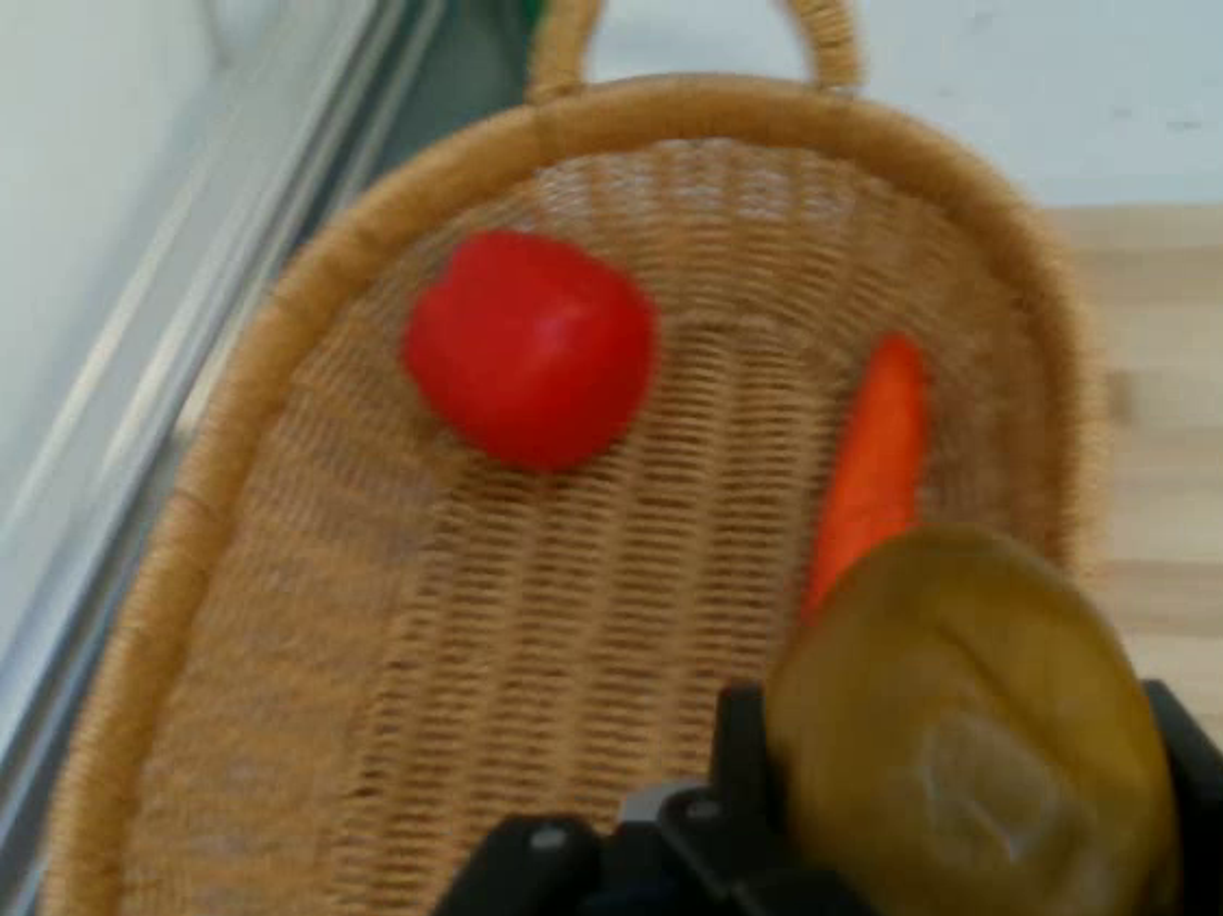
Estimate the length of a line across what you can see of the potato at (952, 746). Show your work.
True size ≈ 4.4 cm
Endpoints: (779, 764), (1156, 726)
Size in the image = √((1156 − 779)² + (764 − 726)²) = 379 px
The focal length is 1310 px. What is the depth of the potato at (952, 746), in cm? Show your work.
Depth = focal length × true size / size in the image = 1310 × 4.4 / 379 = 15.2 cm
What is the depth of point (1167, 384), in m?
0.418
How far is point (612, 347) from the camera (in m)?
0.401
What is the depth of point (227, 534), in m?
0.399
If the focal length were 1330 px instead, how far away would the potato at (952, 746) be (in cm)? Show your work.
Depth = focal length × true size / size in the image = 1330 × 4.4 / 379 = 15.4 cm
